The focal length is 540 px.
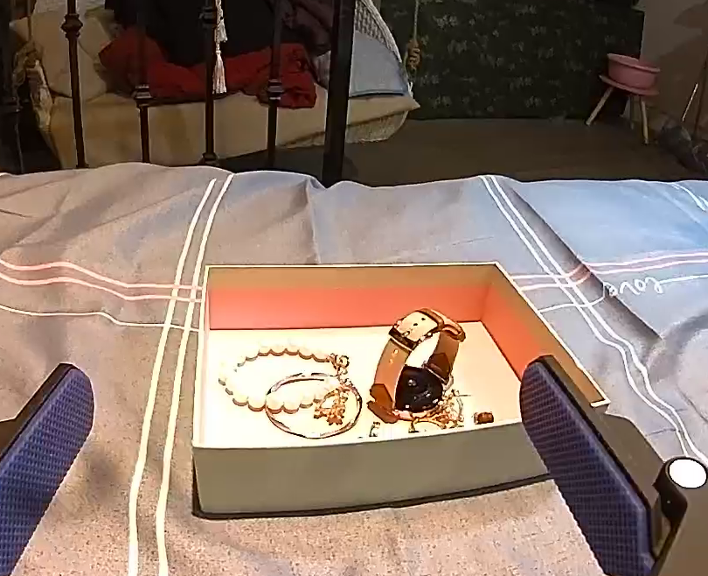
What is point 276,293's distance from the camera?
342mm

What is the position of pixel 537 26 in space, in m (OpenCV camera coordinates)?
(1.000, -1.336, 2.483)

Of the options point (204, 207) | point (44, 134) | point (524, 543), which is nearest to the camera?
point (524, 543)

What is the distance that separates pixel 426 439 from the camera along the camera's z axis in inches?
8.81

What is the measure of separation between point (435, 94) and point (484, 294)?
230.9 centimetres

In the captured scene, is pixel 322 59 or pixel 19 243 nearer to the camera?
pixel 19 243

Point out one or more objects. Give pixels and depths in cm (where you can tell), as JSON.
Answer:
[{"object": "thin silver bangle", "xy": [314, 405]}, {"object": "white bead bracelet", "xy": [261, 376]}, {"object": "brown leather strap", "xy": [391, 382], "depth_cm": 28.6}]

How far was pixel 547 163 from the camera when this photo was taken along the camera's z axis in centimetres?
220.0

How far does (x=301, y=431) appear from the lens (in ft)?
0.929

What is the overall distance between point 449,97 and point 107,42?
168.3 centimetres

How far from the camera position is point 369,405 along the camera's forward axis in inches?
11.96

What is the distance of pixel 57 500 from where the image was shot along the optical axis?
20.8 centimetres

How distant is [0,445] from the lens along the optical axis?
0.231 feet

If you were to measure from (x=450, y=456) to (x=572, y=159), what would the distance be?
2.348 meters

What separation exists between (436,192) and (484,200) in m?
0.052

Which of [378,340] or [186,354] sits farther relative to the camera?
[378,340]

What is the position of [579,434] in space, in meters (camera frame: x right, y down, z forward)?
(0.038, 0.026, 0.084)

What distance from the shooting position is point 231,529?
219 mm
